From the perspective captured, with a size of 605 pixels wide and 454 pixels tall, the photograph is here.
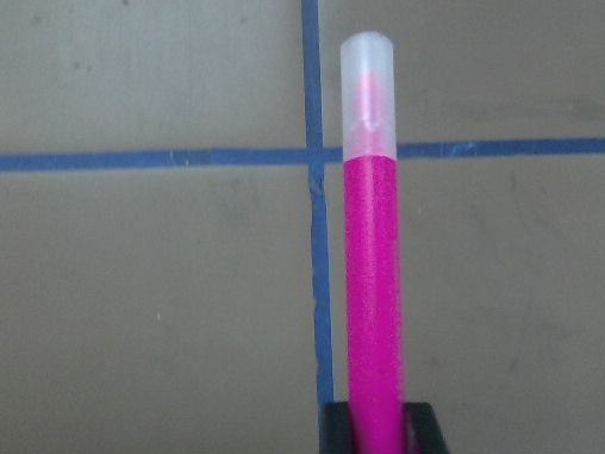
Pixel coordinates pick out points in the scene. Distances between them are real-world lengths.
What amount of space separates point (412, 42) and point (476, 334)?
0.182m

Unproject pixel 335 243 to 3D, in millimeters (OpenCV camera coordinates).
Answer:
(20, 10, 331)

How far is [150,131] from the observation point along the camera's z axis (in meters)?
0.336

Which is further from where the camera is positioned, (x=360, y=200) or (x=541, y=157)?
(x=541, y=157)

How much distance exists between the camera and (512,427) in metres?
0.324

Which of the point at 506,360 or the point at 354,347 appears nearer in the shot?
the point at 354,347

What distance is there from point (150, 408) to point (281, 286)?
4.07 inches

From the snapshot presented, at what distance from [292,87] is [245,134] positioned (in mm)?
40

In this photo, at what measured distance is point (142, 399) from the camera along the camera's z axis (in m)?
0.326

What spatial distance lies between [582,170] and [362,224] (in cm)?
24.4

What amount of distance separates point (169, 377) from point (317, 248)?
0.375ft

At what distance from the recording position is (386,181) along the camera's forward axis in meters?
0.150

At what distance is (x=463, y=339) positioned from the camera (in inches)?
12.87

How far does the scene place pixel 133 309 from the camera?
0.329m

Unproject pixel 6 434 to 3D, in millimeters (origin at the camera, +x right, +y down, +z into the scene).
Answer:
(-170, 119, 326)

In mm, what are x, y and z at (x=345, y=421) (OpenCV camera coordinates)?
(11, 51, 144)

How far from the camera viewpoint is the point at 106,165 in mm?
335

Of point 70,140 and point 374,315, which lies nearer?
point 374,315

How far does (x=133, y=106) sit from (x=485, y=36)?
0.217 m

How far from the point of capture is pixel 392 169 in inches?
6.01

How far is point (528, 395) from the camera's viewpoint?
1.065 feet
